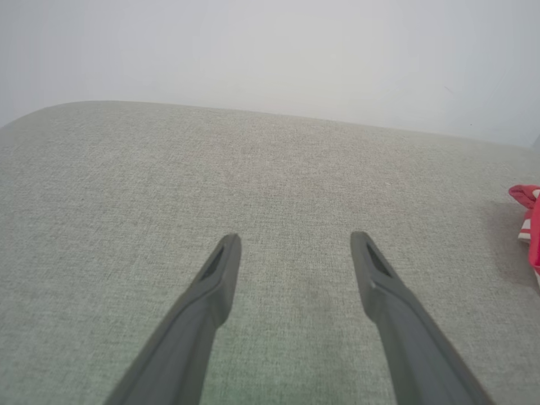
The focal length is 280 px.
In this photo, of the spot at (6, 209) and the spot at (131, 328), the more distant one is the spot at (6, 209).
Of the spot at (1, 199) and the spot at (519, 195), the one with the larger depth is the spot at (1, 199).
From the spot at (1, 199) to the spot at (519, 195) it is 39.5 centimetres.
Comparing the spot at (420, 95) with the spot at (93, 345), the nearer to the camera is the spot at (93, 345).
The distance separating the spot at (6, 209) and the spot at (93, 345) is roughly 14.7 centimetres.
The z-distance from the camera to the spot at (220, 87) is 55.1 centimetres.
